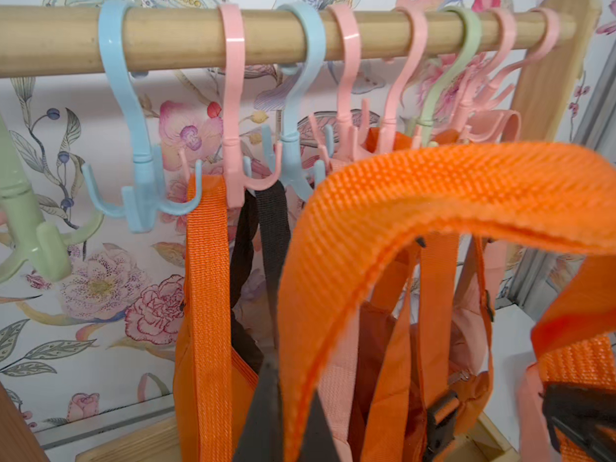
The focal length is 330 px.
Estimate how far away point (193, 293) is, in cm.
21.3
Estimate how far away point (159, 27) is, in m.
0.15
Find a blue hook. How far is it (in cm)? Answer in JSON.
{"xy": [142, 197], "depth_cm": 18.8}
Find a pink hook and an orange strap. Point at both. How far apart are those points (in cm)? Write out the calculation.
Pink hook: pixel (238, 181), depth ≈ 20.6 cm
Orange strap: pixel (209, 253), depth ≈ 20.5 cm
Difference across the image ≈ 4.5 cm
Depth difference = 20.6 - 20.5 = 0.1 cm
Distance = √(difference across the image² + depth difference²) = √(4.5² + 0.1²) = 4.5 cm
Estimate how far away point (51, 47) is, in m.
0.14
